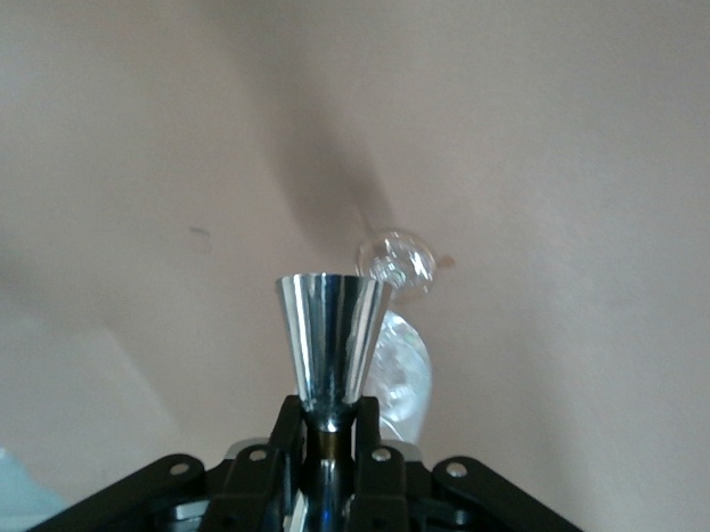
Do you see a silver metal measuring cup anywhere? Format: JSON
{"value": true}
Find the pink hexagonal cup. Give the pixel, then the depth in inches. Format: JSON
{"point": null, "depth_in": null}
